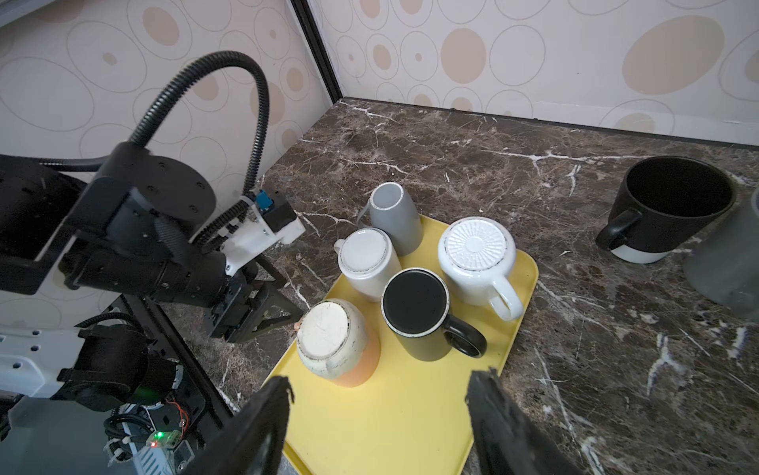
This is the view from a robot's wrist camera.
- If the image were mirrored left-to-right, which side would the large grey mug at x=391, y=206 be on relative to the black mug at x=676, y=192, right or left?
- right
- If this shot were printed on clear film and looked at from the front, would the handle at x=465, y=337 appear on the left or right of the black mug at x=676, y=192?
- left
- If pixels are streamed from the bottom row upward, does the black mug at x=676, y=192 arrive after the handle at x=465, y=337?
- yes
